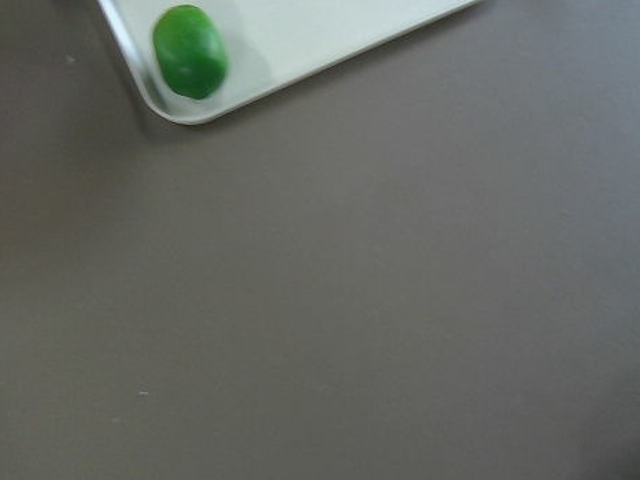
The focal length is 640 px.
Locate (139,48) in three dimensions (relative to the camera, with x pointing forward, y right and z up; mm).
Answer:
(471, -133, 141)

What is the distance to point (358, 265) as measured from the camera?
437mm

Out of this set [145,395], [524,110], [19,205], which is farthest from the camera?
[524,110]

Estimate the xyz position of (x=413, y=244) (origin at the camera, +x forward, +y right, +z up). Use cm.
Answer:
(44.2, 6.5, -0.3)

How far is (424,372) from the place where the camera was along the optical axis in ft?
1.38

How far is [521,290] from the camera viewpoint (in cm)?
43.7

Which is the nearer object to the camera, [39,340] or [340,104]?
[39,340]

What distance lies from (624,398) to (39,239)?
0.40m

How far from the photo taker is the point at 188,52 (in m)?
0.43

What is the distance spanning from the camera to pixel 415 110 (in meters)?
0.47

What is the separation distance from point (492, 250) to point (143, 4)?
1.038 ft

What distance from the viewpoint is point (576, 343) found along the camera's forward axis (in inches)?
16.89

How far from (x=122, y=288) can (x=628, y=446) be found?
1.136 feet

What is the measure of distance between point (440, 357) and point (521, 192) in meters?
0.13

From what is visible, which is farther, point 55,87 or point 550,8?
point 550,8

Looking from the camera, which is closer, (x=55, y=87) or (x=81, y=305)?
(x=81, y=305)

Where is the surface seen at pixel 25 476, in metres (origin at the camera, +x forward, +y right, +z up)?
(0.393, -0.176, -0.142)

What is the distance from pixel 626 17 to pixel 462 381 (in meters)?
0.32

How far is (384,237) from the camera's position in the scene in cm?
44.3

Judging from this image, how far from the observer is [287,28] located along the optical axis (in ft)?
1.58

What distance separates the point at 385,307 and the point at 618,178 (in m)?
0.20

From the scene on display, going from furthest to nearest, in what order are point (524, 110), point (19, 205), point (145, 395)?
point (524, 110), point (19, 205), point (145, 395)

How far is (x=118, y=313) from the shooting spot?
42.1cm
